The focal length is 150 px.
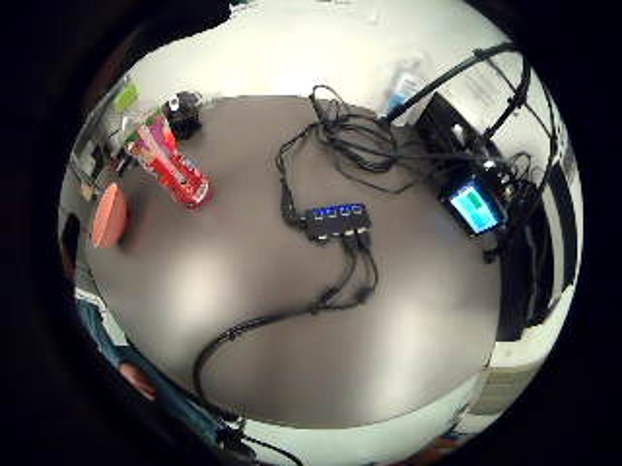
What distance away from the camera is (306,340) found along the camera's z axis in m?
0.16

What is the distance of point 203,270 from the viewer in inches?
7.08

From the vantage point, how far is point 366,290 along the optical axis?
0.595ft

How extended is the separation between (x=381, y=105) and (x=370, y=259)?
17.60 inches

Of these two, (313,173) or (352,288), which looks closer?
(352,288)

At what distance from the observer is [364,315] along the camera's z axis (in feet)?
0.56

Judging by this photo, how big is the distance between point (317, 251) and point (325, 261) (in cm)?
1.7

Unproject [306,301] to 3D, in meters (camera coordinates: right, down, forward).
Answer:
(-0.012, 0.101, 0.178)

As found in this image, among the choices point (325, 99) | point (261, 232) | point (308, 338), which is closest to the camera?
point (308, 338)

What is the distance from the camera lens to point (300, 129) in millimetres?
296

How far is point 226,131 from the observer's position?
0.944ft

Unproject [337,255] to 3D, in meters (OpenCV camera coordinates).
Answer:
(0.030, 0.044, 0.203)

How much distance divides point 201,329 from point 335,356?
0.634 feet

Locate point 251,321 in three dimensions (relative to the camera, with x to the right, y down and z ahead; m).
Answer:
(-0.082, 0.124, 0.156)

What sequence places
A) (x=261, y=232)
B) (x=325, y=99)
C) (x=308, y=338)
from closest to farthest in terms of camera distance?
(x=308, y=338) < (x=261, y=232) < (x=325, y=99)

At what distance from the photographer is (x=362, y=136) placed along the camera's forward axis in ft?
0.99

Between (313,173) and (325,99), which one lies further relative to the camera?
(325,99)

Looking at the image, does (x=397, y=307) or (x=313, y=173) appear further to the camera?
(x=313, y=173)

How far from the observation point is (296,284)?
0.608ft

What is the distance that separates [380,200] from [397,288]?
145mm

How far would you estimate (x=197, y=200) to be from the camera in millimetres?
195

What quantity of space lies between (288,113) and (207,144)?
21.9 cm

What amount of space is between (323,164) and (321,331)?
0.889ft
